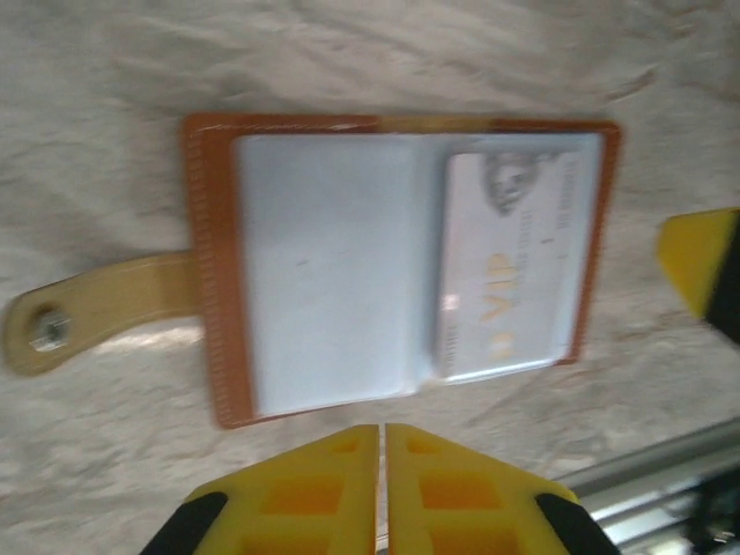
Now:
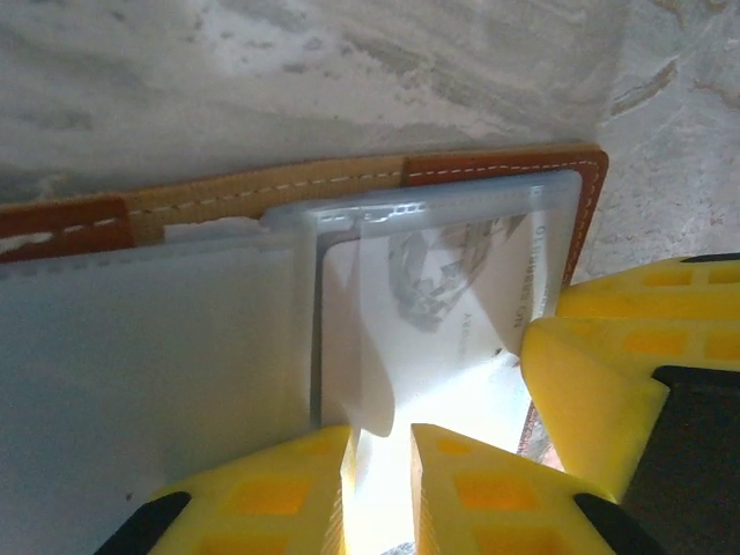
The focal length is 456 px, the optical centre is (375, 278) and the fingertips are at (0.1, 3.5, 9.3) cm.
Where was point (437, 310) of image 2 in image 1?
[508, 203]
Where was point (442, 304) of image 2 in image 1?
[510, 200]
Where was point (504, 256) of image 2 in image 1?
[549, 177]
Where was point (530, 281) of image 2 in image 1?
[567, 197]
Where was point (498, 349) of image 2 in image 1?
[548, 240]
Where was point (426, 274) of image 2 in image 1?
[500, 179]
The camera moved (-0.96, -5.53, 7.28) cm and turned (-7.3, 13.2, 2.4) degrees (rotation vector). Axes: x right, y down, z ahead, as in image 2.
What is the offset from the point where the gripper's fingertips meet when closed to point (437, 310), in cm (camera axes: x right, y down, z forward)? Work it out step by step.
Match in image 1: (508, 203)
Lens distortion: small
With the camera's turn undone = (508, 203) rotated by (7.3, -13.2, -2.4) degrees = (397, 142)
Parallax in y = 142 - 310 = -168 px
Pixels from centre = 142 - 278 = -136 px
Depth = (focal length × move down - pixels from centre × move ahead) / parallax = (456 × (-5.53) - (-136) × 7.28) / (-168) = (-2521.68 - (-990.08)) / (-168) = -1531.6 / (-168) = 9.1 cm
Right of the camera = (x - centre x) × depth / focal length = (437 - 375) × 9.1 / 456 = 1.2 cm
Down from the camera = (y - centre y) × depth / focal length = (310 - 278) × 9.1 / 456 = 0.6 cm
Offset = (right, down, depth) - fingertips = (1.2, 0.6, 9.1) - (0.1, 3.5, 9.3) = (1.1, -2.9, -0.2) cm
Between the fingers? no
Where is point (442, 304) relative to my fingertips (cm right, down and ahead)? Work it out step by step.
Match in image 1: (510, 200)
Lens distortion: small
With the camera's turn undone = (510, 200) rotated by (7.3, -13.2, -2.4) degrees = (399, 139)
Parallax in y = 139 - 304 = -165 px
Pixels from centre = 139 - 278 = -139 px
Depth = (focal length × move down - pixels from centre × move ahead) / parallax = (456 × (-5.53) - (-139) × 7.28) / (-165) = (-2521.68 - (-1011.92)) / (-165) = -1509.76 / (-165) = 9.2 cm
Right of the camera = (x - centre x) × depth / focal length = (442 - 375) × 9.2 / 456 = 1.4 cm
Down from the camera = (y - centre y) × depth / focal length = (304 - 278) × 9.2 / 456 = 0.5 cm
Offset = (right, down, depth) - fingertips = (1.4, 0.5, 9.2) - (0.1, 3.5, 9.3) = (1.3, -3.0, -0.1) cm
Between the fingers? no
